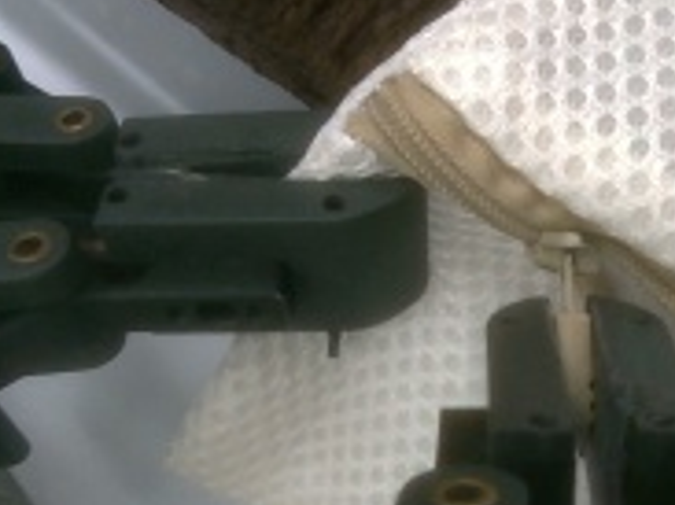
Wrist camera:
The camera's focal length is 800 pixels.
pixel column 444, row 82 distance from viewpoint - 11.4 centimeters.
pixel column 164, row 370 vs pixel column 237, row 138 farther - Pixel column 164, row 370.
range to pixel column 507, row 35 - 11.5 centimeters.
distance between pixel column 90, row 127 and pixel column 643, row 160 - 8.1 centimeters.
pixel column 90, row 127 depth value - 12.8 centimeters.
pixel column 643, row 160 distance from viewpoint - 10.9 centimeters.
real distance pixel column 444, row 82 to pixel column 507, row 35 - 1.2 centimeters.
